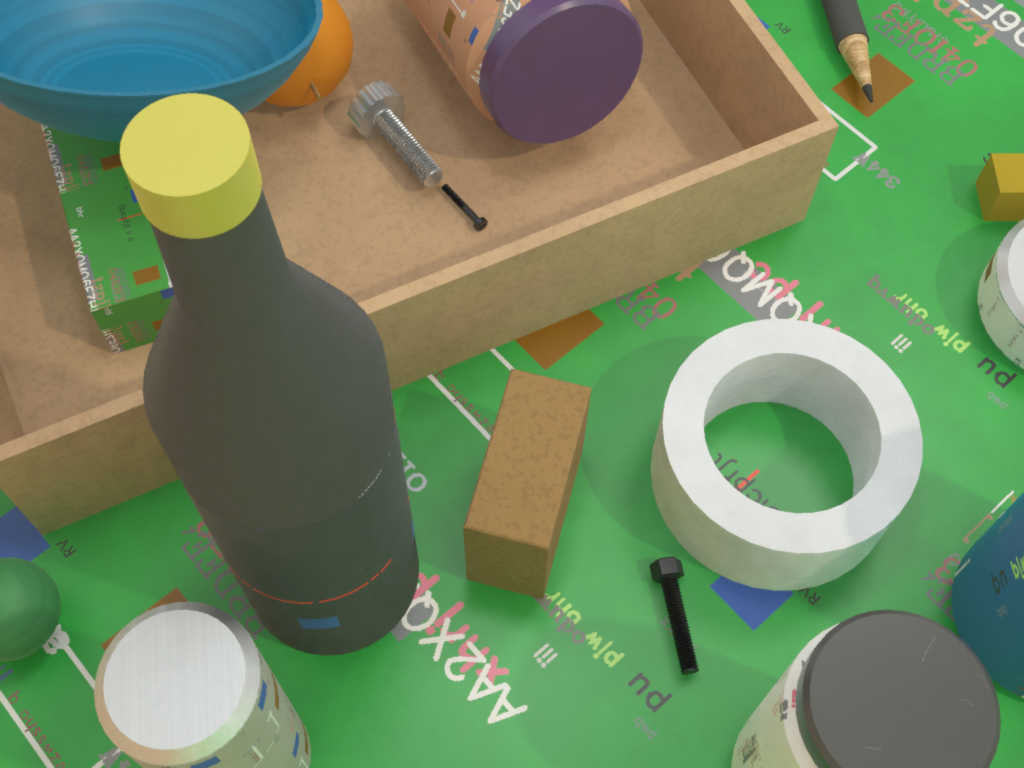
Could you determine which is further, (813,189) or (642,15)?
(642,15)

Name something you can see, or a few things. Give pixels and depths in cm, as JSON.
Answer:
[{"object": "bowl", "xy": [145, 56], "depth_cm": 62.1}, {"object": "bottle", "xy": [269, 393], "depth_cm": 35.9}]

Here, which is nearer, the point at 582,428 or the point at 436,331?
the point at 582,428

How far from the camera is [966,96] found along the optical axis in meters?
0.69

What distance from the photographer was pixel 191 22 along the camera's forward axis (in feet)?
2.08

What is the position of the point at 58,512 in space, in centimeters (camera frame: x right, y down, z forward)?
(-19.9, 5.6, 55.8)

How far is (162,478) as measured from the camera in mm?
575

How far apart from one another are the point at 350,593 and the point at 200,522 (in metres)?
0.12

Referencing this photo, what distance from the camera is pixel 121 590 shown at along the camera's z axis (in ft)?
1.83

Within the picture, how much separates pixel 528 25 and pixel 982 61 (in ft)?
0.93

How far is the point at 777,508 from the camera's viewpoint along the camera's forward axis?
0.58 metres

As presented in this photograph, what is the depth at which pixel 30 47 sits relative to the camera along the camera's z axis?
60.1cm

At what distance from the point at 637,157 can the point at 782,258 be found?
0.09 metres

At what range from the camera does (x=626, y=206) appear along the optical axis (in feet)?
1.85

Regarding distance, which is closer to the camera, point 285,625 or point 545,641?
point 285,625

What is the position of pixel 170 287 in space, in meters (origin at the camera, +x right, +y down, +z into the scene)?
(-0.156, -0.044, 0.579)

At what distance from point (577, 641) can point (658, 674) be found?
0.04 meters

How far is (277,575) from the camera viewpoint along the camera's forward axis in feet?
1.49
